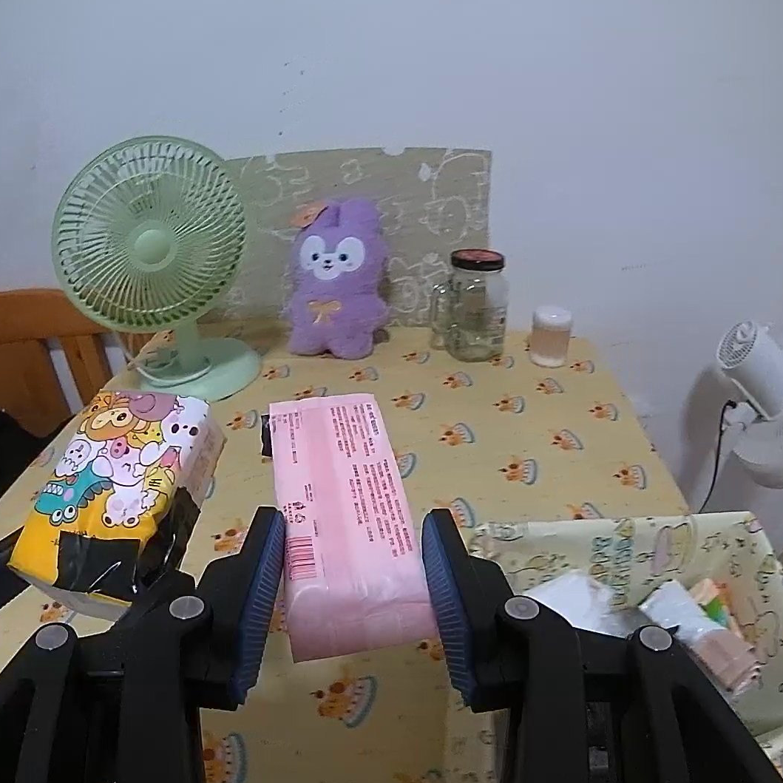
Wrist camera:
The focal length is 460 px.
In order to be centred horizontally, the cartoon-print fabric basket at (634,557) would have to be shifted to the left.
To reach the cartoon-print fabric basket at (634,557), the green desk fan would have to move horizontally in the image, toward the right.
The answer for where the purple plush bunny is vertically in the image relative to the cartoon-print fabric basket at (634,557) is up.
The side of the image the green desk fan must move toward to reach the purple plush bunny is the right.
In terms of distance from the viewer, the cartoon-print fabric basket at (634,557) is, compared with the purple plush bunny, closer.
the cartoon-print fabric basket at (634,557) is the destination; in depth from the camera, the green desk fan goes closer
